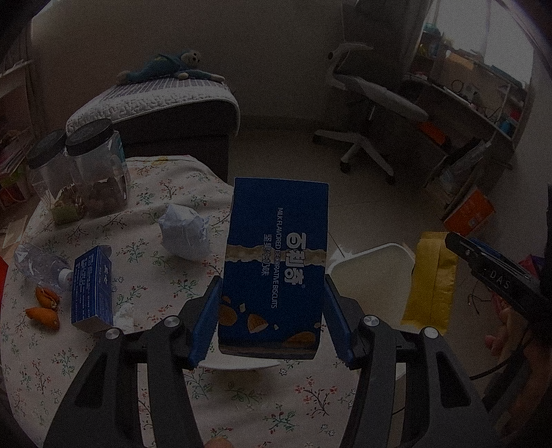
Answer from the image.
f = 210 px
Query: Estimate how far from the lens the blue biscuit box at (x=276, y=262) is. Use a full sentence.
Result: Seen from the camera, the blue biscuit box at (x=276, y=262) lies at a depth of 108mm.
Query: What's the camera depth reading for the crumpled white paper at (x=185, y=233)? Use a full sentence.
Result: Looking through the camera, the crumpled white paper at (x=185, y=233) is about 255mm away.
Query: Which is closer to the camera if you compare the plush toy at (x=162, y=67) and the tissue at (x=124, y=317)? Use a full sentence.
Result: From the camera's viewpoint, the closer of the plush toy at (x=162, y=67) and the tissue at (x=124, y=317) is the tissue.
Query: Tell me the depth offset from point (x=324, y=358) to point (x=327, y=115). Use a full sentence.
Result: The depth gap between point (x=324, y=358) and the farther point (x=327, y=115) is 1078mm.
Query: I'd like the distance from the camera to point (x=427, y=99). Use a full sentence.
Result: The estimated depth of point (x=427, y=99) from the camera is 969mm.
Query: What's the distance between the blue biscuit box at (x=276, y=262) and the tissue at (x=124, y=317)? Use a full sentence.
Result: The Euclidean distance from the blue biscuit box at (x=276, y=262) to the tissue at (x=124, y=317) measures 214mm.
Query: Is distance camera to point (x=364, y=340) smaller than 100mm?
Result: yes
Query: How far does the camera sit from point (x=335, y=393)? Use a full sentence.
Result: Point (x=335, y=393) has a depth from the camera of 196mm.
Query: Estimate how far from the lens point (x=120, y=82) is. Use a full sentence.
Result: In camera coordinates, point (x=120, y=82) has a depth of 537mm.
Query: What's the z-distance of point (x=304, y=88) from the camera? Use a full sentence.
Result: Seen from the camera, point (x=304, y=88) lies at a depth of 1130mm.
